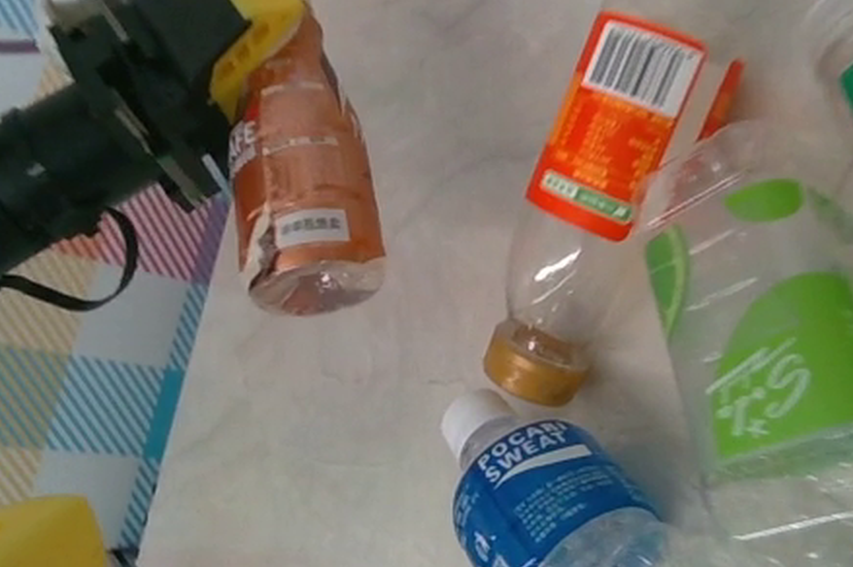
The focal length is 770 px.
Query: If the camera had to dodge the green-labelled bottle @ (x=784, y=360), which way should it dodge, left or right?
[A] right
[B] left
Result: B
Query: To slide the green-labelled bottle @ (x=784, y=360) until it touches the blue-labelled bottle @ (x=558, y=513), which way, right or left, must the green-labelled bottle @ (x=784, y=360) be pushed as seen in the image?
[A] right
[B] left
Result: B
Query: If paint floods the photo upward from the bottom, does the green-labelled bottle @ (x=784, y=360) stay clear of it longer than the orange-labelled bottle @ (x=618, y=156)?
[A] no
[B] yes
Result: A
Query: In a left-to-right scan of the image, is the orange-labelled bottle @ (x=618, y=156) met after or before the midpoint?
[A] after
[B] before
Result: A
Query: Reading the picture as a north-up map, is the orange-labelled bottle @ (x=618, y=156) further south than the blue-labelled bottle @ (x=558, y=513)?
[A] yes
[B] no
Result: B
